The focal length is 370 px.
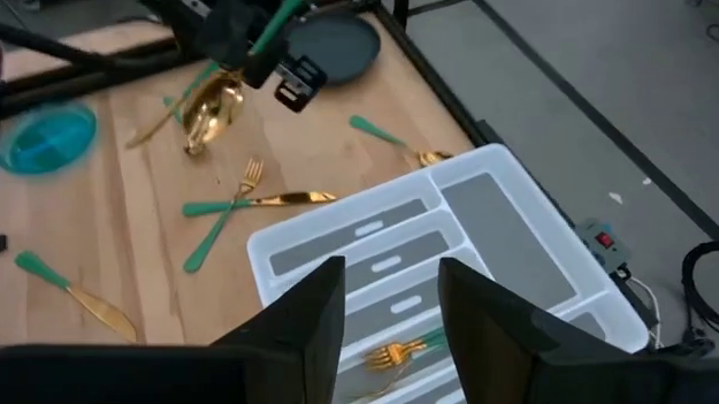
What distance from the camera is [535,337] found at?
6.2 cm

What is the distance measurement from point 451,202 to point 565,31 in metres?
2.080

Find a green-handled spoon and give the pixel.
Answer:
[211, 105]

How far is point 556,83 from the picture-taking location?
1869 millimetres

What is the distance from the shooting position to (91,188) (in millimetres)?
578

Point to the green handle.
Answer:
[288,10]

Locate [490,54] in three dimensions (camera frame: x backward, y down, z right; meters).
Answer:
(-1.996, -0.789, 0.703)

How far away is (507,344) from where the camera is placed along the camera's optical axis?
6.7 centimetres

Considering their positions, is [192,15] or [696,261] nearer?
[192,15]

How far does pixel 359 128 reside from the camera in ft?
2.051

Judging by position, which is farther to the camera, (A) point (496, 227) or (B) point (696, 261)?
(B) point (696, 261)

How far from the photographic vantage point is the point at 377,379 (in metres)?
0.429

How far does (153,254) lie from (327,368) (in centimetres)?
52.7

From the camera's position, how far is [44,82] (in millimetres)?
672

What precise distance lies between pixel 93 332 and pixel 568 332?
0.568m

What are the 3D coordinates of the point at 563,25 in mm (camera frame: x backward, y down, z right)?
(-2113, -1003, 1160)

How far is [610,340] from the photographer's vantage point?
44.3 centimetres

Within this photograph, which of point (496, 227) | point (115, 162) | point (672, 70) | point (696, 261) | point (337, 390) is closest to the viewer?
point (337, 390)

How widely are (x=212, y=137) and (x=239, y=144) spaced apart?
0.051 metres
